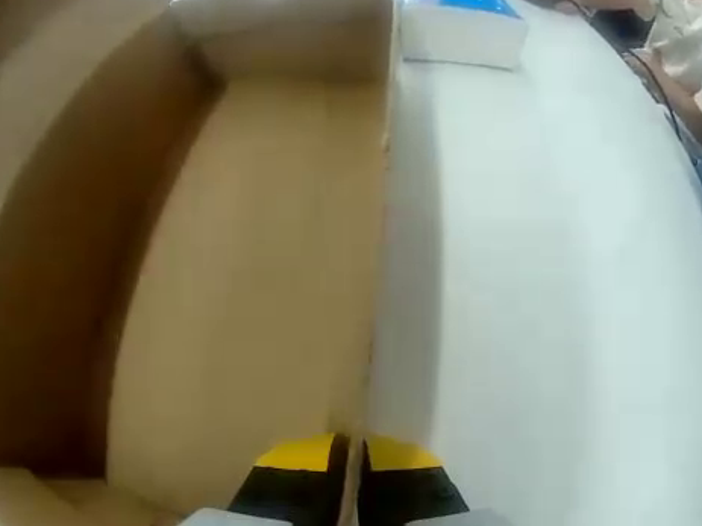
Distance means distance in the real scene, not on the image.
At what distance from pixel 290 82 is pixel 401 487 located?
0.258 metres

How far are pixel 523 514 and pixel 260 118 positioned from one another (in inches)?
10.88

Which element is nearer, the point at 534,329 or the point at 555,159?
the point at 534,329

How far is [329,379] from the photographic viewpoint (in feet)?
0.438

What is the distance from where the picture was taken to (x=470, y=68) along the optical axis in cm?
21.4

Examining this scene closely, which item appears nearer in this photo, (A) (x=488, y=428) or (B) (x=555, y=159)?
(A) (x=488, y=428)

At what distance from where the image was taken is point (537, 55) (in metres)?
0.228

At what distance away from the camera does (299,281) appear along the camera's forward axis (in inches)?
6.02

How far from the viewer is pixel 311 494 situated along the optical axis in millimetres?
66

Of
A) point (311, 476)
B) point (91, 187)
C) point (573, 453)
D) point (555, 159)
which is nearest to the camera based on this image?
point (311, 476)

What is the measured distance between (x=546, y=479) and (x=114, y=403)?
22.3cm

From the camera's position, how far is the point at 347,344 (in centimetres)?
14.0

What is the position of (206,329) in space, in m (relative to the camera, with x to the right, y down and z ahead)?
(-0.071, 0.032, 0.144)

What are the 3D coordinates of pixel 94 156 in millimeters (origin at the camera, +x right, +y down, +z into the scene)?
(-145, -66, 134)

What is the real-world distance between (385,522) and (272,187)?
0.555 ft

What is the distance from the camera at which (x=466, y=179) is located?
0.165 m

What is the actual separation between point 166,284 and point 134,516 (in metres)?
0.127

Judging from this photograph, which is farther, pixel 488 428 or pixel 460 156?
pixel 460 156

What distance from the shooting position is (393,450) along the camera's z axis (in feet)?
0.288

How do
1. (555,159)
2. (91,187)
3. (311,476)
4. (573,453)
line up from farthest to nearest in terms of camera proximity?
(555,159) → (91,187) → (573,453) → (311,476)

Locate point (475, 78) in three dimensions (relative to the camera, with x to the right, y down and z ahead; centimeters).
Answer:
(9.7, -14.7, 20.8)

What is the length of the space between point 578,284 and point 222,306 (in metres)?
0.182

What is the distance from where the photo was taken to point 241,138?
0.645 ft
